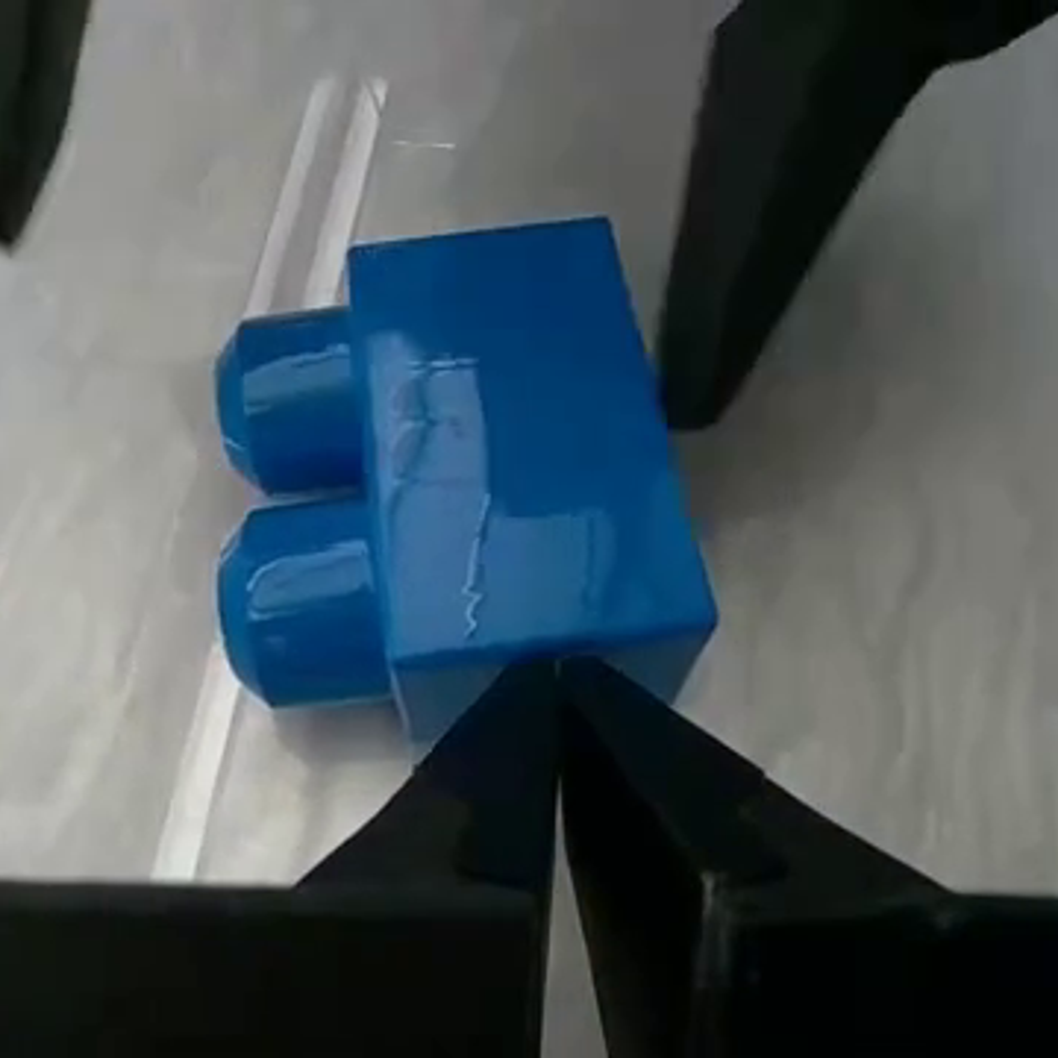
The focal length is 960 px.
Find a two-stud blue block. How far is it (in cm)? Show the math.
Position in the image: (442, 407)
Edges: (244, 523), (668, 443)
Apparent size = sqrt((668 - 244)^2 + (523 - 443)^2) = 431 px
Actual size: about 5.3 cm
Distance from the camera = focal length * actual size / apparent size = 960 * 5.3 / 431 = 11.8 cm
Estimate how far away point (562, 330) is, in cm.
11.7
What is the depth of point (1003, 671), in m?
0.136
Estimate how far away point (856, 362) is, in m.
0.161
